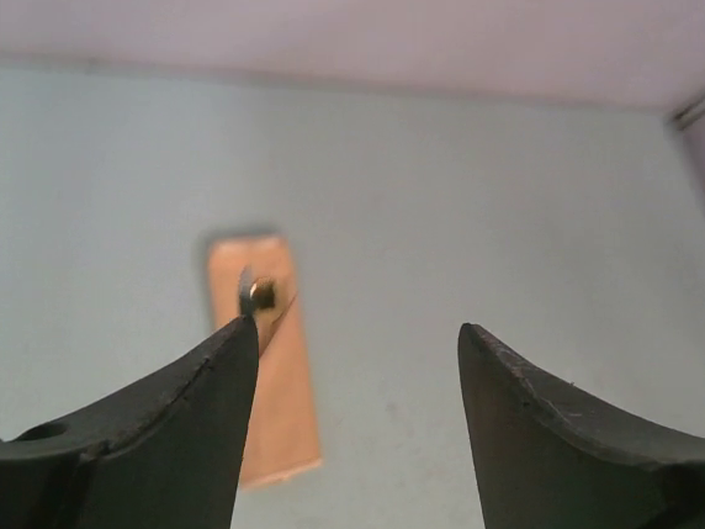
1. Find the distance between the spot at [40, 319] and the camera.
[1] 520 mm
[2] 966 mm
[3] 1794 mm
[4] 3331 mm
1
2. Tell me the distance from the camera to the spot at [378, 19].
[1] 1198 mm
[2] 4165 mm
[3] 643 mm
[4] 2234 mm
3
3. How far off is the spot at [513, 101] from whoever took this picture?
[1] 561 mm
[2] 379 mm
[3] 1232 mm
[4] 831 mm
4
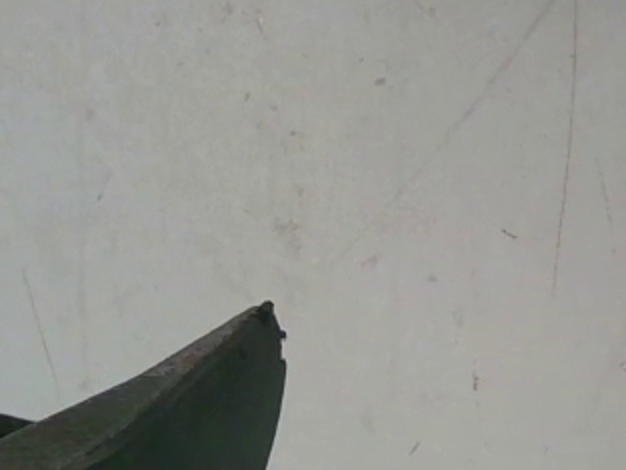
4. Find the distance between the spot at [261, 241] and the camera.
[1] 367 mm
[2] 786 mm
1
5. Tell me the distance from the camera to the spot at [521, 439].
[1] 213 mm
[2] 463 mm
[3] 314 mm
3
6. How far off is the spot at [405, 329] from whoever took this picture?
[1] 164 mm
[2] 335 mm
2
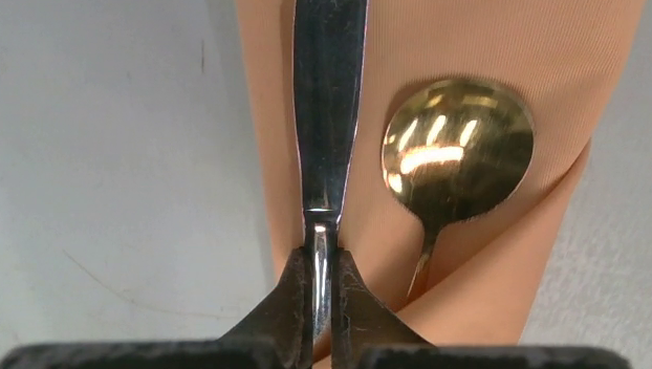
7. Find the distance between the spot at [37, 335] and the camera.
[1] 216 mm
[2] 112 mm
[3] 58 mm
1
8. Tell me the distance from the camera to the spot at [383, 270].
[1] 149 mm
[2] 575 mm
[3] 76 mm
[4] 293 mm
1
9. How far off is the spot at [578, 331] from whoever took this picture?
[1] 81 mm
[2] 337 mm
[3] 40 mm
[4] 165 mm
4
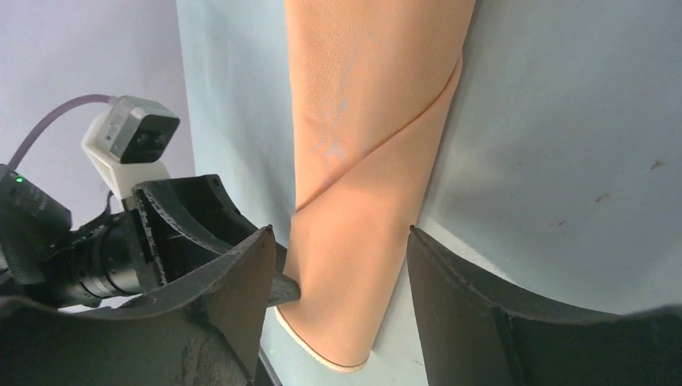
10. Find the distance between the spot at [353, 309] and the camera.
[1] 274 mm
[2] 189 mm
2
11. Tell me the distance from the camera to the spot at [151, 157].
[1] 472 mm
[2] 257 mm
2
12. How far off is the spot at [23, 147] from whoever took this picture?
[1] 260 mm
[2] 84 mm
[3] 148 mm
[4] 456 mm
4
